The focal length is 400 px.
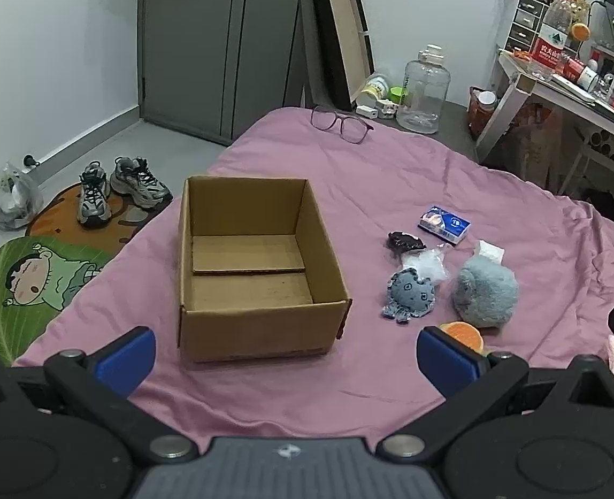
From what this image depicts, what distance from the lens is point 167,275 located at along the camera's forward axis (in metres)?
0.464

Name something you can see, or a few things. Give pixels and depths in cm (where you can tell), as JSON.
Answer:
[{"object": "orange burger plush", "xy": [463, 336]}, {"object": "fluffy blue-grey plush", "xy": [485, 290], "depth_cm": 43.5}]

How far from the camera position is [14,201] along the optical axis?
99.4 centimetres

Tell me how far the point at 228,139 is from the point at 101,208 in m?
0.680

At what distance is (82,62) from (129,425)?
1602mm

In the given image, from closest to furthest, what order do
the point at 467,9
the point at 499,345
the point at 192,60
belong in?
1. the point at 499,345
2. the point at 467,9
3. the point at 192,60

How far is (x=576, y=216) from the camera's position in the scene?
0.710 metres

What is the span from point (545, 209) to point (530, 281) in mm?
253

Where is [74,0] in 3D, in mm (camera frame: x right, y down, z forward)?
(-820, -883, 1027)

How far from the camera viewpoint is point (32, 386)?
0.074m

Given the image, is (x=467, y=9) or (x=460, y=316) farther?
(x=467, y=9)

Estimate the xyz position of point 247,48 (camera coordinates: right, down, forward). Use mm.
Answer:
(-220, -757, 1359)

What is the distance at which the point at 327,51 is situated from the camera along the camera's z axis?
93.2cm

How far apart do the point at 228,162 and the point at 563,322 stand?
595mm

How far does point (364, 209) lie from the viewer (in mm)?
626

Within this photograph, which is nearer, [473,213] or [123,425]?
[123,425]

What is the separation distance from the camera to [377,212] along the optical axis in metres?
0.629

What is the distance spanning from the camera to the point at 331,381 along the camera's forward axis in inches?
16.02
